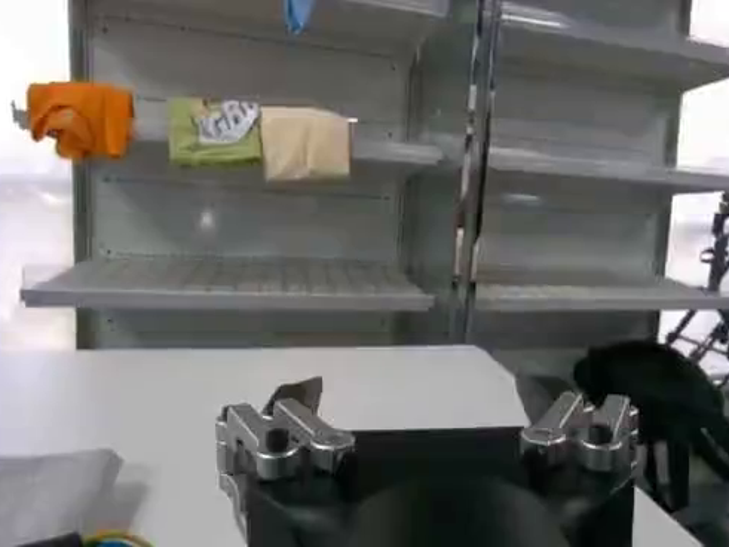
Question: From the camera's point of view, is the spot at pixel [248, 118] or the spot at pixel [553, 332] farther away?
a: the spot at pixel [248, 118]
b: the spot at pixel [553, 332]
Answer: b

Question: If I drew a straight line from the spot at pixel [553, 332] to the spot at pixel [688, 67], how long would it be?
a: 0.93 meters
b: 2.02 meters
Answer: a

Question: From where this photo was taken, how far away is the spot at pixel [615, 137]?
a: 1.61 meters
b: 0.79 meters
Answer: a

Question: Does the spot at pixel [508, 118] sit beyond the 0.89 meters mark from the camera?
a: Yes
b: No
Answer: a

